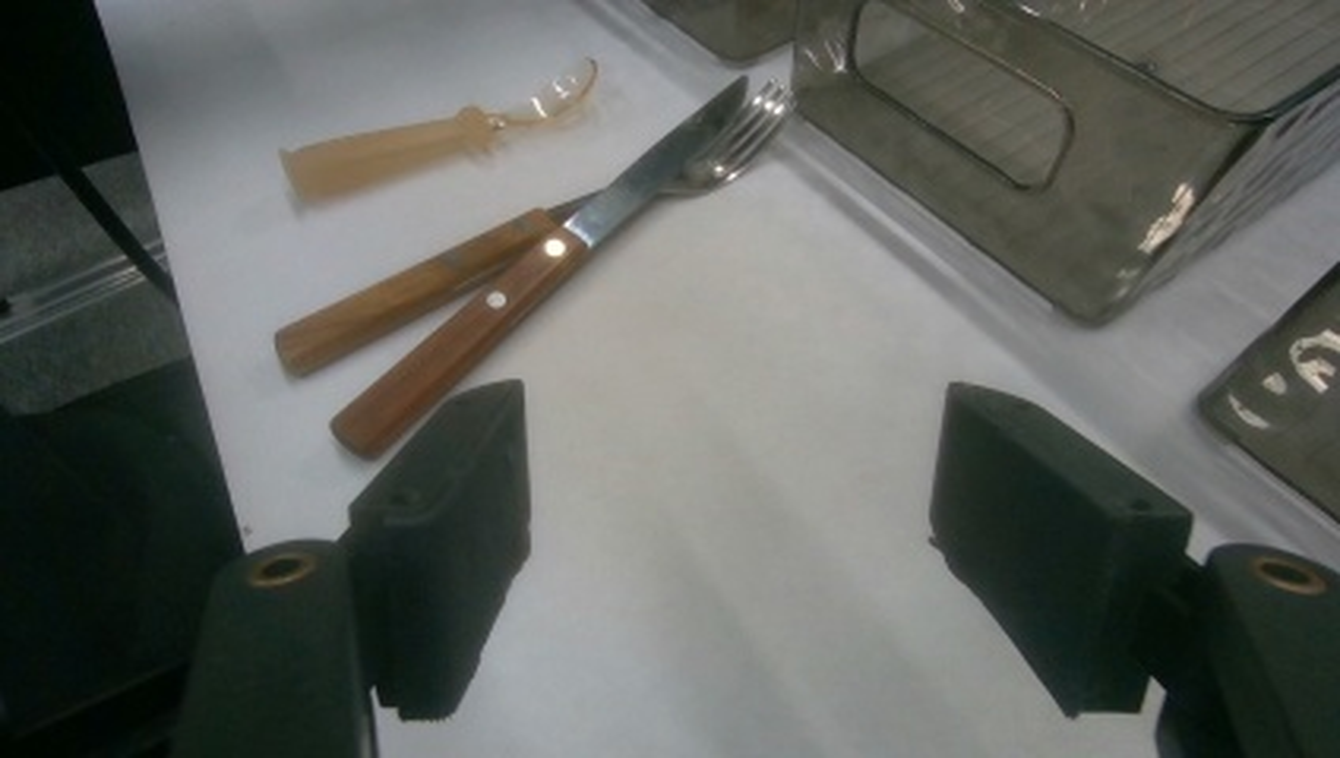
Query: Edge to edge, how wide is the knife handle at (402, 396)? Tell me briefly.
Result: Maybe 1.5cm.
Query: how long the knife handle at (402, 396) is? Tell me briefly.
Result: It's 9.8cm long.
